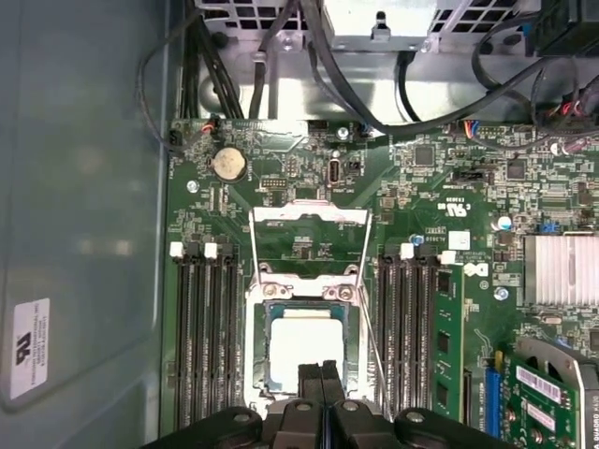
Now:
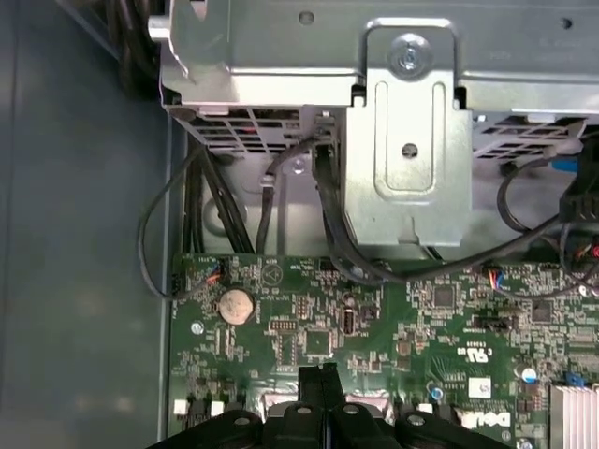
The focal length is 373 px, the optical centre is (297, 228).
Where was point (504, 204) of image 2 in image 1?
[478, 63]
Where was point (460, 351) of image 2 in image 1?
[440, 206]
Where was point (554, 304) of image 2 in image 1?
[528, 162]
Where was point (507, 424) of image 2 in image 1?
[485, 274]
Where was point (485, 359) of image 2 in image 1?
[463, 214]
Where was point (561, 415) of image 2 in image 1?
[534, 261]
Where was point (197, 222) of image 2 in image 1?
[194, 96]
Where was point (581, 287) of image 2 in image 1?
[553, 146]
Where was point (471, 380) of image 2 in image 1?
[451, 233]
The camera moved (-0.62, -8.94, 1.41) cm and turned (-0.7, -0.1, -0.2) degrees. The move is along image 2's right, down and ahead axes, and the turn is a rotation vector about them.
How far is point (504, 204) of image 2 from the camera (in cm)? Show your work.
In image 1: (478, 63)
Lens distortion: small
Corrected for the turn = (478, 63) rotated by (0.7, 0.1, 0.2) degrees = (480, 58)
Shift in y = 58 - 204 = -146 px
Pixels from centre = 58 - 228 = -170 px
Depth = (focal length * move down - pixels from centre * move ahead) / shift = (373 * (-8.94) - (-170) * 1.41) / (-146) = (-3334.62 - (-239.7)) / (-146) = -3094.92 / (-146) = 21.2 cm
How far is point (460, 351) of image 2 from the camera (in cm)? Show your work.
In image 1: (440, 206)
Lens distortion: small
Corrected for the turn = (440, 206) rotated by (0.7, 0.1, 0.2) degrees = (441, 202)
Shift in y = 202 - 351 = -149 px
Pixels from centre = 202 - 228 = -26 px
Depth = (focal length * move down - pixels from centre * move ahead) / shift = (373 * (-8.94) - (-26) * 1.41) / (-149) = (-3334.62 - (-36.66)) / (-149) = -3297.96 / (-149) = 22.1 cm
